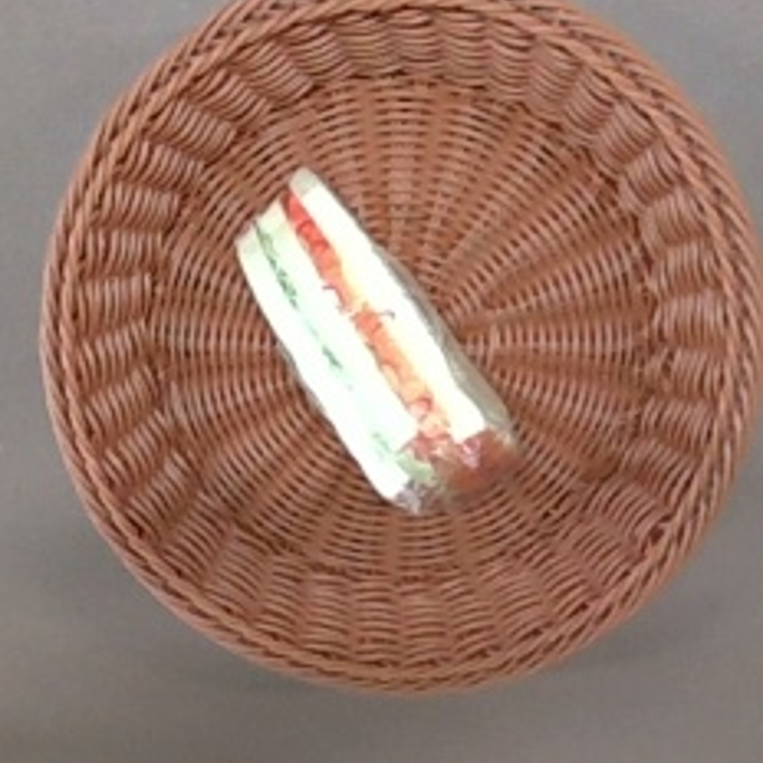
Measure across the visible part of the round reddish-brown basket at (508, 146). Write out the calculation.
True size ~ 28.8 cm
Edge pixels: (44, 328), (761, 328)
Size in pixels = 761 - 44 = 717 px
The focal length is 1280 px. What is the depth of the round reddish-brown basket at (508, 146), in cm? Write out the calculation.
Distance from the camera = focal length * true size / size in pixels = 1280 * 28.8 / 717 = 51.4 cm
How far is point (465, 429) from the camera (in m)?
0.453
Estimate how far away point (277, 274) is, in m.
0.510
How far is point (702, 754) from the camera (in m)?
0.616
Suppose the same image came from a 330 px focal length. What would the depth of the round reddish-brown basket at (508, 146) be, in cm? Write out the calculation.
Distance from the camera = focal length * true size / size in pixels = 330 * 28.8 / 717 = 13.3 cm
